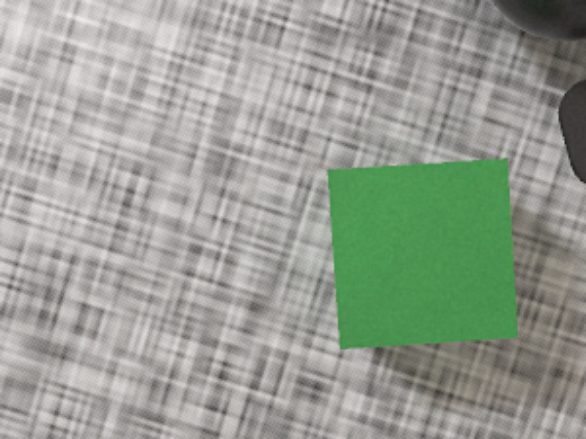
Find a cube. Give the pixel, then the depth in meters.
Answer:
[422,252], 0.153 meters

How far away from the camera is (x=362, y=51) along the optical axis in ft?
0.626

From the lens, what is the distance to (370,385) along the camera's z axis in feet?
0.612

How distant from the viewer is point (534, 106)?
18.5cm

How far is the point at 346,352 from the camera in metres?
0.188

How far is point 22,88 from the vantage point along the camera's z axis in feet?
0.658
